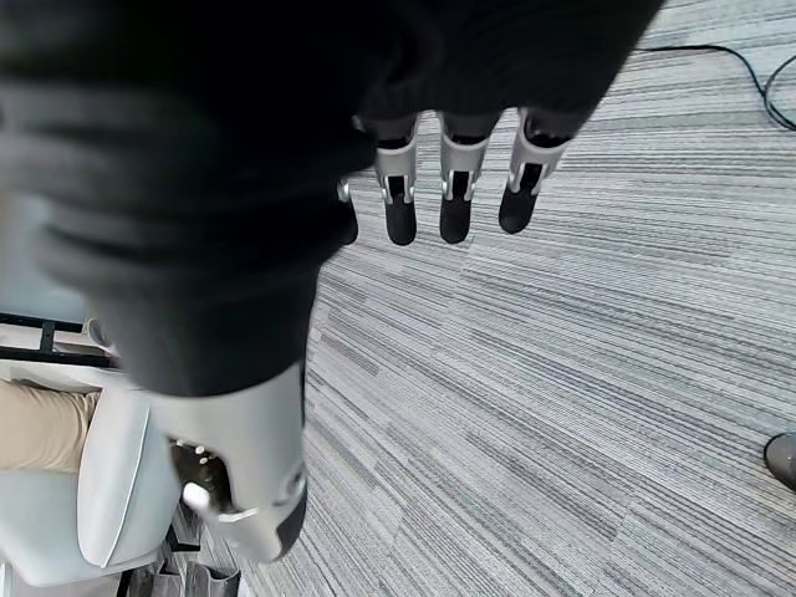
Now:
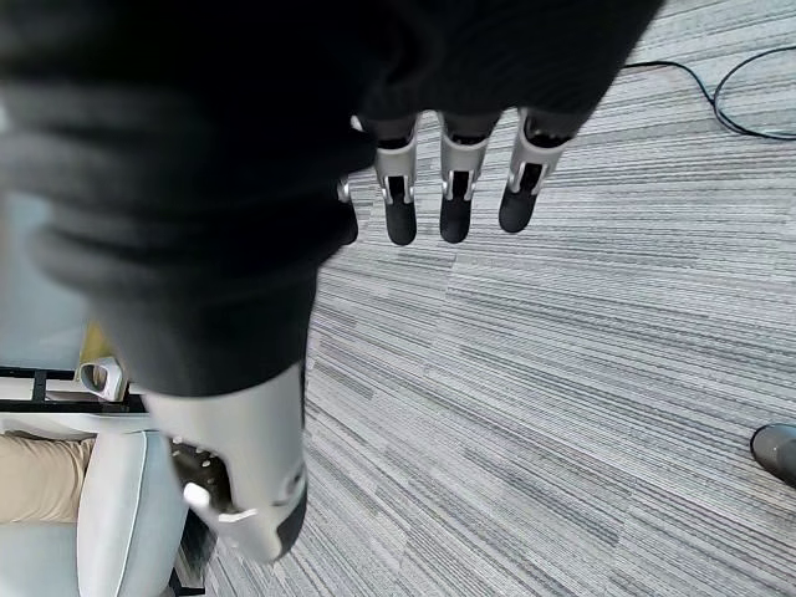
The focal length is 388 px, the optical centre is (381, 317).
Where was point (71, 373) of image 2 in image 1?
[79, 326]
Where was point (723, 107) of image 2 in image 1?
[773, 99]
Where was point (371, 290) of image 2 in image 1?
[383, 266]
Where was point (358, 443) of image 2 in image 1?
[360, 418]
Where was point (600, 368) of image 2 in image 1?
[614, 363]
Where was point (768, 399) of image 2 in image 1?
[786, 407]
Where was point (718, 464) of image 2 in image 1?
[727, 468]
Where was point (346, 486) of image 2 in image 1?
[345, 459]
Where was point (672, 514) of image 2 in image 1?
[674, 513]
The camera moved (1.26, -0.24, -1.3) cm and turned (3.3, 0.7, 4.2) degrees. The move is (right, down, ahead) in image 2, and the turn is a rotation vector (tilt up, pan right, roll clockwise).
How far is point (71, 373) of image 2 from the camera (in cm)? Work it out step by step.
Match in image 1: (79, 326)
Lens distortion: small
With the camera's turn undone = (79, 326) rotated by (-3.3, -0.7, -4.2) degrees = (72, 371)
Disparity in y = 371 - 373 = -2 px, too small to triangulate
Depth by eye: about 106.7 cm
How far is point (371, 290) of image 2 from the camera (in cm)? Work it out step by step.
Match in image 1: (383, 266)
Lens distortion: small
With the camera's turn undone = (383, 266) rotated by (-3.3, -0.7, -4.2) degrees = (375, 289)
Disparity in x = 375 - 371 = 4 px, too small to triangulate
Depth by eye: about 101.7 cm
